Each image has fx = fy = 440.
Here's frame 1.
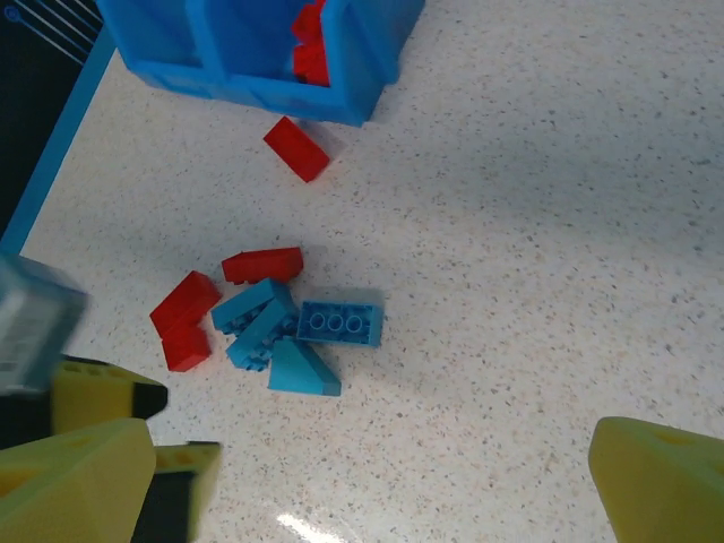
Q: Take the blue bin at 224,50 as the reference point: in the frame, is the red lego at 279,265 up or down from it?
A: Down
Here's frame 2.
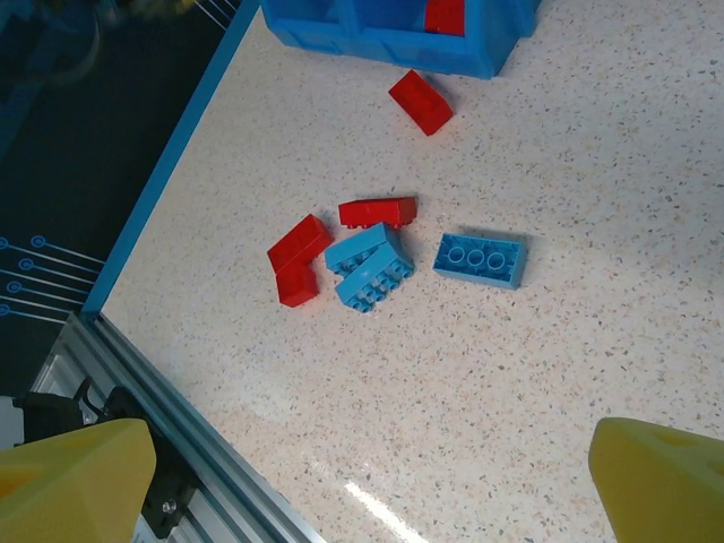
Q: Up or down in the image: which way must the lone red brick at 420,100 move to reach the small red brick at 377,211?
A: Down
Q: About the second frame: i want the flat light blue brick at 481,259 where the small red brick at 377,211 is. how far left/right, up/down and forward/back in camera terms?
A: 78mm left, 44mm up, 48mm forward
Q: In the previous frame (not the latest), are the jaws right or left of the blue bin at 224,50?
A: Right
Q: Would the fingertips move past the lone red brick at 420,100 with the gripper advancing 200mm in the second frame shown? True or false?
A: False
